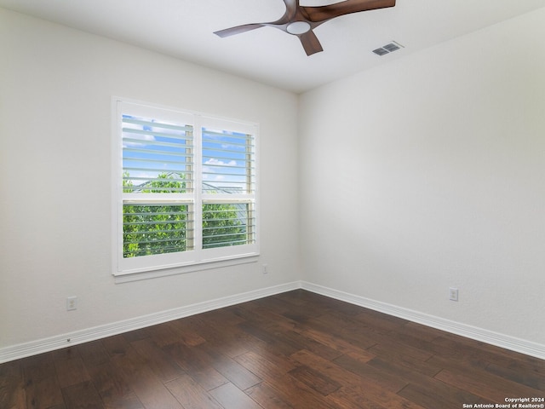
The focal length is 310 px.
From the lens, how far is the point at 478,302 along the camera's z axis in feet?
9.55

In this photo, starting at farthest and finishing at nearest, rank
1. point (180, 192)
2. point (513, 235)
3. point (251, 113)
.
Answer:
point (251, 113) > point (180, 192) > point (513, 235)

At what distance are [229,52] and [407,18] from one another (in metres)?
1.73

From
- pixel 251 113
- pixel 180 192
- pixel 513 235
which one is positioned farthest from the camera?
pixel 251 113

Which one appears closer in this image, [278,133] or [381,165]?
[381,165]

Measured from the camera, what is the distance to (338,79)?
13.5 feet

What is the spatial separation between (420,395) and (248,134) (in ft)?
10.7

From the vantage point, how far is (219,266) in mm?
3822

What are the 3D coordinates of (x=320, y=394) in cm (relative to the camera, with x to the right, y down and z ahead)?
(32, 126, 210)

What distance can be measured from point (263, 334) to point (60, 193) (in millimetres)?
2274

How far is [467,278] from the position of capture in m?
2.98

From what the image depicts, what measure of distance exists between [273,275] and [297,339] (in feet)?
4.89

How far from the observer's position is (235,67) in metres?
3.73

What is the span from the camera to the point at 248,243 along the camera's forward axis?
4129mm

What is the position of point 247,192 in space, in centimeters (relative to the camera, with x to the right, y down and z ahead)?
(-33, -15, 415)

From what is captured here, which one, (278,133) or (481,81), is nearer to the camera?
(481,81)

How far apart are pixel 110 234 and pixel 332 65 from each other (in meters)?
3.03

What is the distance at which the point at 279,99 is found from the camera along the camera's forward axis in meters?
4.47

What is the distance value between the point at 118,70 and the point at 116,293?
7.20 feet

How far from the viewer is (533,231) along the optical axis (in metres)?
2.62

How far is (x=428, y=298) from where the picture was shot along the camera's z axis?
3256 millimetres

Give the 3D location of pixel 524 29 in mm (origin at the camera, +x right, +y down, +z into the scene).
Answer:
(2111, -1468, 2641)

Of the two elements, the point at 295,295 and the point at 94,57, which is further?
the point at 295,295
